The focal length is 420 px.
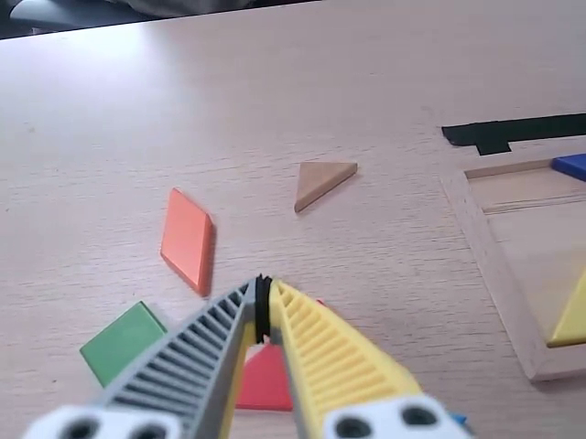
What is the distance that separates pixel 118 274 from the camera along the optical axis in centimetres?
23.1

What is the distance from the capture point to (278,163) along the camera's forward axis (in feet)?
0.871

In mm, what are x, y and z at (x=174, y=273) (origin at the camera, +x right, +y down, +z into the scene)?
(-59, 32, 228)

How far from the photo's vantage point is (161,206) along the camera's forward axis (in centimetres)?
25.6

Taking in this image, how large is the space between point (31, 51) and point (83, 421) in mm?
400

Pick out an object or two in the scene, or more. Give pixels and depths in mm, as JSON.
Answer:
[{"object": "red triangle", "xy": [268, 377], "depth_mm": 184}, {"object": "orange parallelogram", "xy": [187, 240], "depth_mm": 229}]

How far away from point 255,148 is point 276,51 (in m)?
0.106

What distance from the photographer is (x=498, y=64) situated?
293 millimetres

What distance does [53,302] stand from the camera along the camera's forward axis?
22.6cm

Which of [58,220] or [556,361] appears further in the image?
[58,220]

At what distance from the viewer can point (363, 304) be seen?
20.5 centimetres

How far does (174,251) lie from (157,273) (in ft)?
0.053

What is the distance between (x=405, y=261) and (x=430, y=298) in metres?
0.023

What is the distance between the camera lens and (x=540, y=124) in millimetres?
256

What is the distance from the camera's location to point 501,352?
184mm

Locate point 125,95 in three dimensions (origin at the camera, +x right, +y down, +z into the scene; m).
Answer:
(-0.121, -0.092, 0.323)

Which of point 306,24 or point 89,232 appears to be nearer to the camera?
point 89,232
